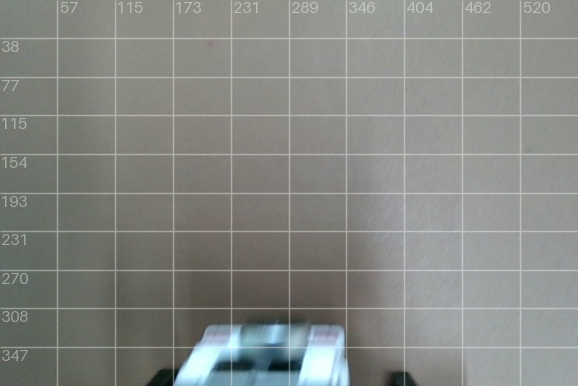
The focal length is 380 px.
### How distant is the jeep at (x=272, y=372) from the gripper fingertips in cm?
5.0

